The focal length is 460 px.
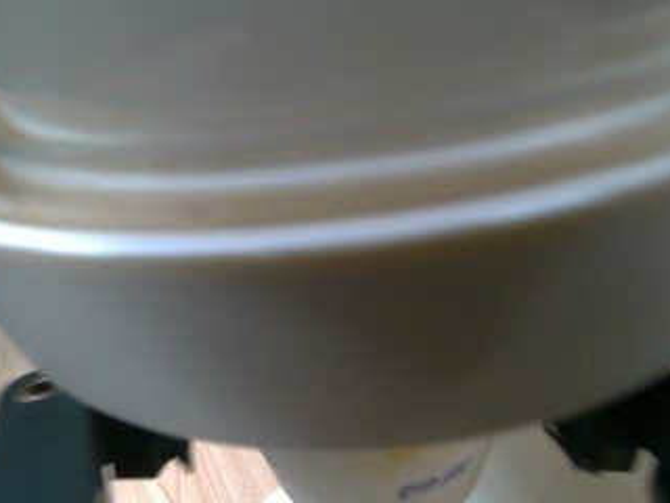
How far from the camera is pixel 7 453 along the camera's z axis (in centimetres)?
5.3

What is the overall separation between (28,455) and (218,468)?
0.586ft

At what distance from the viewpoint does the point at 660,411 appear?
0.223 ft

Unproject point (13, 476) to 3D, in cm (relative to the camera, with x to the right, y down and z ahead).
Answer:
(-3.7, 2.6, 5.0)

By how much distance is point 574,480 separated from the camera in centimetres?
19.4

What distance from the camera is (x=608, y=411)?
0.075m

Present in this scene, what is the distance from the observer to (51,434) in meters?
0.057

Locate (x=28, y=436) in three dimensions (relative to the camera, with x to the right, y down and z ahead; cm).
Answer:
(-3.9, 2.4, 5.6)

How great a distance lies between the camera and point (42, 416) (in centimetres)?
6.0

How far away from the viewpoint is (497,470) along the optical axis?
199mm

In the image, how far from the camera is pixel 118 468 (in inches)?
2.74

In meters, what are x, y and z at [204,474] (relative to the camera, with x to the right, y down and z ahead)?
(-0.062, 0.105, 0.211)

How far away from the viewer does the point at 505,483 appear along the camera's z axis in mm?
195
